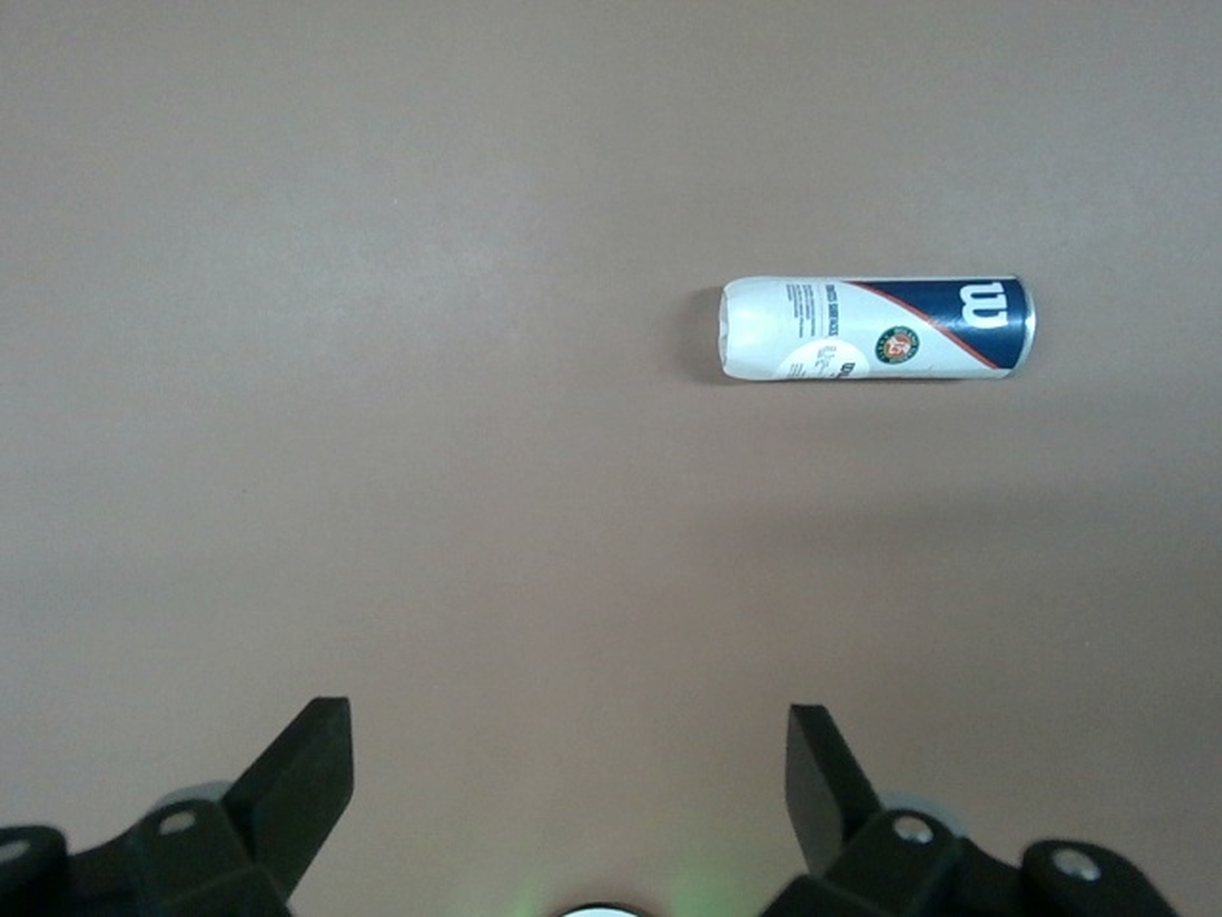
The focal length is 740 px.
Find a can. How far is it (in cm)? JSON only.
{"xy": [787, 325], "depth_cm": 51.5}
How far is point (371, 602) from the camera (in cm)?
63.7
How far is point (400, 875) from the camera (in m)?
0.686
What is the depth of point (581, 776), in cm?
66.2
